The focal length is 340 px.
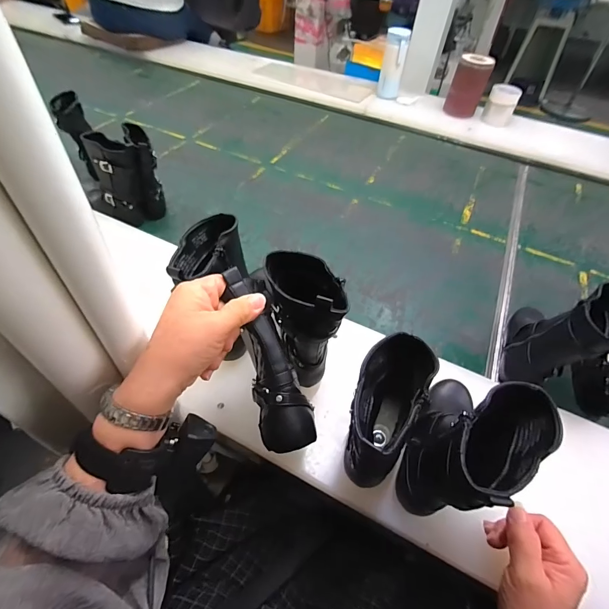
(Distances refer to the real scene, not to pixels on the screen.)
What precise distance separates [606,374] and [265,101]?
1277mm

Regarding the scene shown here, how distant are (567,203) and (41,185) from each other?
1.181 m

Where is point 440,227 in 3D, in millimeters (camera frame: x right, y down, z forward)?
(327, -187, 829)

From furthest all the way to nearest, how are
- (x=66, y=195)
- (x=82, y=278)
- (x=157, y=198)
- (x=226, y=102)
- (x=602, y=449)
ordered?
(x=226, y=102) → (x=157, y=198) → (x=602, y=449) → (x=82, y=278) → (x=66, y=195)

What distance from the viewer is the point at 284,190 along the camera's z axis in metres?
0.864

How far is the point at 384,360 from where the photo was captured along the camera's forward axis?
30.6 cm

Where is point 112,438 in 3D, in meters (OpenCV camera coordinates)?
(-0.140, 0.098, 0.252)

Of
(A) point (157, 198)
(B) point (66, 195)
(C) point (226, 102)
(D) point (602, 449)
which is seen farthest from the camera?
(C) point (226, 102)

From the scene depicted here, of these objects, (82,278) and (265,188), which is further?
(265,188)

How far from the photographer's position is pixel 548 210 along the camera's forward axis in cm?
92.0

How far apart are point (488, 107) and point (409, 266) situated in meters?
0.800

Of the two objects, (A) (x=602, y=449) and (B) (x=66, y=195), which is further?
(A) (x=602, y=449)

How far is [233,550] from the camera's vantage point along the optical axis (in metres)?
0.464

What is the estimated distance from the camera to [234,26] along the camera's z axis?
2080mm

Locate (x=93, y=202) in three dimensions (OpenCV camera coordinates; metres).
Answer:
(-0.444, -0.216, 0.725)

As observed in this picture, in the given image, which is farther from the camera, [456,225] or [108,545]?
[456,225]

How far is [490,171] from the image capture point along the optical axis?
40.64 inches

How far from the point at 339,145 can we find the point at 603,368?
0.843 meters

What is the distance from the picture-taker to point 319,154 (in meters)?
0.986

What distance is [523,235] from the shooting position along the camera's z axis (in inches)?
32.39

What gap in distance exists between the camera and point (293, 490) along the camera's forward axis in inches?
20.40

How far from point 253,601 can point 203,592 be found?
0.061m

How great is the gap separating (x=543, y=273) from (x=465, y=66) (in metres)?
0.737
